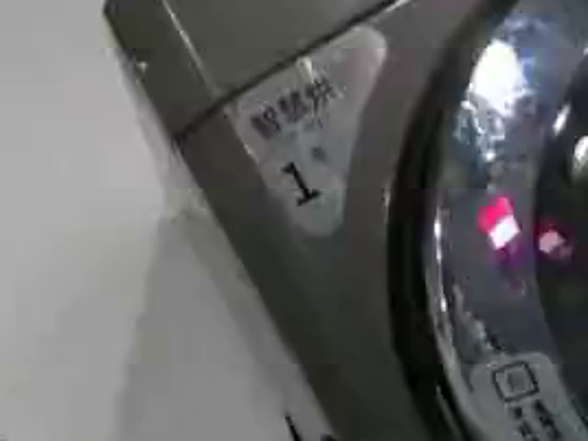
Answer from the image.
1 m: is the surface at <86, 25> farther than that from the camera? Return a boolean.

True

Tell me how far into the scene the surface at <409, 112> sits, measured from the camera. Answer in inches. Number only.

24.1

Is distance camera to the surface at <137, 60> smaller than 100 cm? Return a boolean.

True

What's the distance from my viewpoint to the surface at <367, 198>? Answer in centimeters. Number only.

60.0

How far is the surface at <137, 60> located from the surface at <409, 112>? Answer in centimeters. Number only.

22.8

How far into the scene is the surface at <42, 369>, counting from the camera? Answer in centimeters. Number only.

132.2

